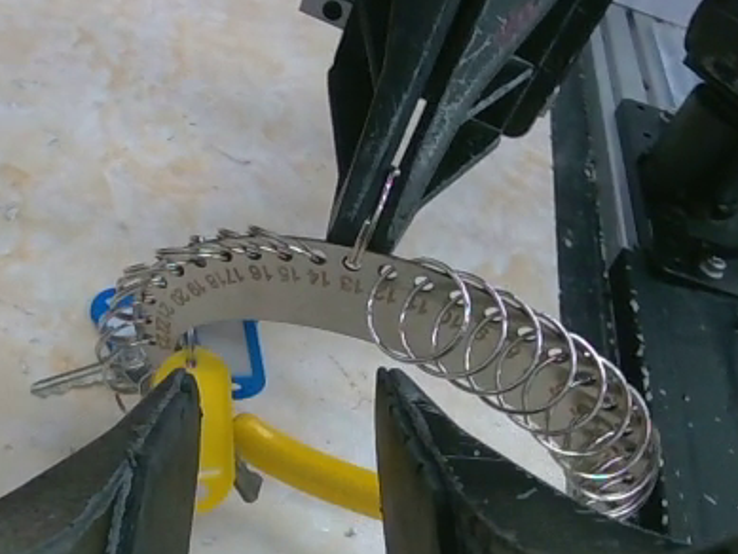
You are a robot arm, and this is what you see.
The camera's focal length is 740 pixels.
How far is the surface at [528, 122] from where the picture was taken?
I'd say 22 cm.

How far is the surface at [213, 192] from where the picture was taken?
I'd say 37 cm.

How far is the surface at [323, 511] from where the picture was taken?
I'd say 27 cm.

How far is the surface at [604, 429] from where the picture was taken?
I'd say 16 cm.

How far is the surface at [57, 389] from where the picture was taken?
I'd say 26 cm.

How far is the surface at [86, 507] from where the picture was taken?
I'd say 8 cm.

